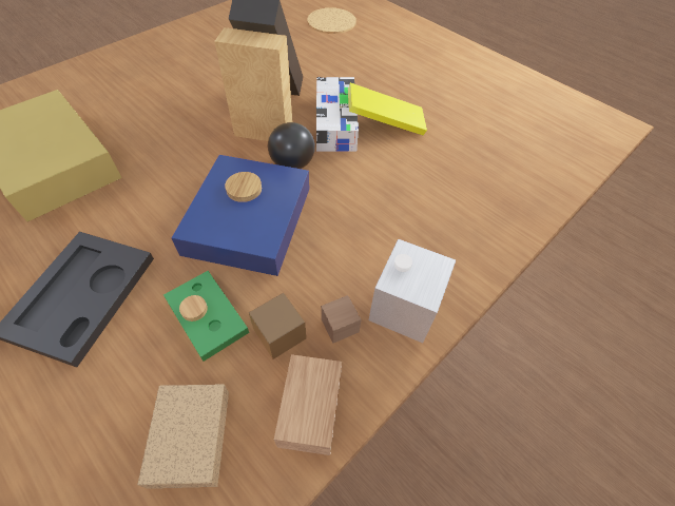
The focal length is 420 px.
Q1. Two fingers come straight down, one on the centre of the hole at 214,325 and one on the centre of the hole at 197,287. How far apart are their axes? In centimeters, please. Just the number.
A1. 5.5

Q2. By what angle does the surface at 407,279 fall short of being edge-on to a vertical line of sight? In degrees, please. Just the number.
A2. 90

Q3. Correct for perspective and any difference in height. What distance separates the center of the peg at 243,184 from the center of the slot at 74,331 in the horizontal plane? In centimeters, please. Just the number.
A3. 24.7

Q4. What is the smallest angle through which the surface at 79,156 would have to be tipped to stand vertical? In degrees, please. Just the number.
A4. 89

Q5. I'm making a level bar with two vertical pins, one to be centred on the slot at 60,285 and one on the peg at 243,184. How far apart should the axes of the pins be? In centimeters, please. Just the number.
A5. 23.6

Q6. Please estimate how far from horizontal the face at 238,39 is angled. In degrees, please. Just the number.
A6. 2

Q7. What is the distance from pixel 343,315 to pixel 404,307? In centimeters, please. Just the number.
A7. 6.6

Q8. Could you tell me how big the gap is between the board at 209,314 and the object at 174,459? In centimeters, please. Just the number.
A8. 3.3

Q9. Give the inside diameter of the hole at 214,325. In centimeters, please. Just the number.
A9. 1.4

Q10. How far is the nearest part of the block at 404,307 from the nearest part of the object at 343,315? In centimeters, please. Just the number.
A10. 1.6

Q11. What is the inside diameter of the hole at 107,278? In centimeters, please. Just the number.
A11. 3.9

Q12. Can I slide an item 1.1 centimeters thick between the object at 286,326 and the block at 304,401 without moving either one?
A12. yes

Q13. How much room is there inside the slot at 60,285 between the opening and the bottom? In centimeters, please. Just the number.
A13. 0.6

